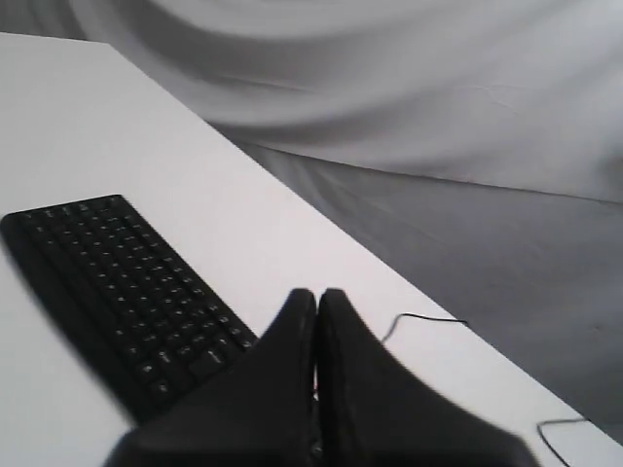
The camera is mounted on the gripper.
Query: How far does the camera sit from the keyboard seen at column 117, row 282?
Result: Maybe 0.490m.
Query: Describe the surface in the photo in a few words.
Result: a plain white tabletop
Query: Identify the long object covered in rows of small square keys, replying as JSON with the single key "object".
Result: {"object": "keyboard"}
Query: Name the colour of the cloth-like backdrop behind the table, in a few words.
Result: grey
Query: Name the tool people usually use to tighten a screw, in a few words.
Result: a screwdriver
